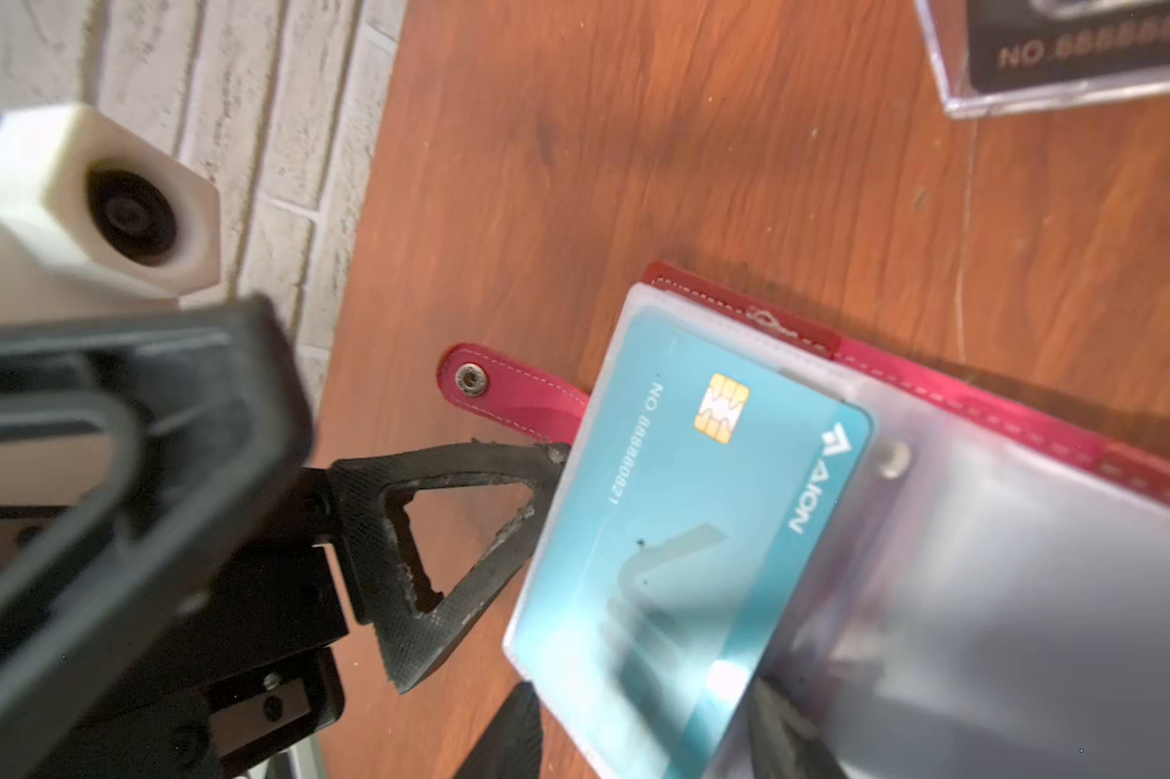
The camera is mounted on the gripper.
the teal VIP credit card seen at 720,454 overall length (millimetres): 89
